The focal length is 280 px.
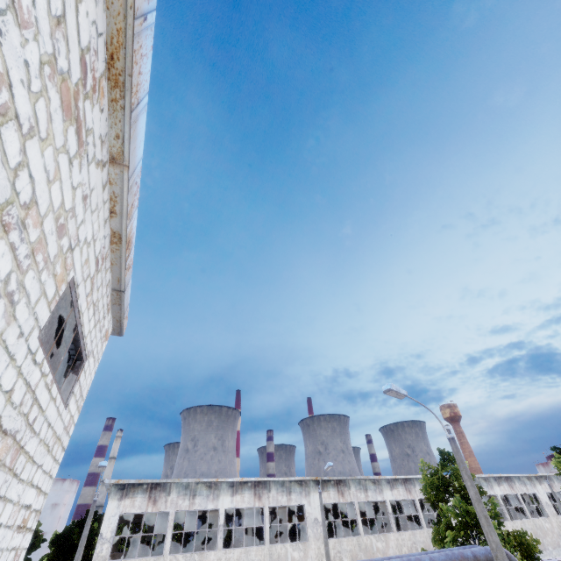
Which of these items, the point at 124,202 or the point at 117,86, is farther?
the point at 124,202

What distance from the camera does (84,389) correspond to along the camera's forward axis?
6473mm

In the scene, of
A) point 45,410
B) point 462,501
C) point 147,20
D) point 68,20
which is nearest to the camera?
point 68,20

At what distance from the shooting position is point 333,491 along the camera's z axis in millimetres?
28562

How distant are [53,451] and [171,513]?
23.9m

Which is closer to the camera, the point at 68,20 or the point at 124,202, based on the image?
the point at 68,20

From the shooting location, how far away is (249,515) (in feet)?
88.3

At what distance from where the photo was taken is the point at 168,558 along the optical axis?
21.0 meters

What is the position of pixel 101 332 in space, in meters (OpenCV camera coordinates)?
(-4.33, 1.26, 6.77)

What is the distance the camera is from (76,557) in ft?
54.2

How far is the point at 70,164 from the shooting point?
3.23 metres

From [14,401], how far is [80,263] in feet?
6.41

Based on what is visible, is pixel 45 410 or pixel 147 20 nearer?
pixel 147 20

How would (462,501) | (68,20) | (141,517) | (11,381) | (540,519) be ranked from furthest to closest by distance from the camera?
1. (540,519)
2. (141,517)
3. (462,501)
4. (11,381)
5. (68,20)

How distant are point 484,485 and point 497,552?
39.0m

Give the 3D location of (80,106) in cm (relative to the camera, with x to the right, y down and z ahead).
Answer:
(-224, -194, 313)

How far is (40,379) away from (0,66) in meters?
3.70

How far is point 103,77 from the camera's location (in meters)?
3.56

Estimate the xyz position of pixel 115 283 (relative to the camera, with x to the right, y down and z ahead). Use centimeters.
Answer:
(-388, 7, 659)

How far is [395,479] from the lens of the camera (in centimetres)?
3192

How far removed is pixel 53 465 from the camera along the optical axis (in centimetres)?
546

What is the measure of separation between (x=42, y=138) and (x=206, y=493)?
2976cm

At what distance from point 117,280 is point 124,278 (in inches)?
7.4
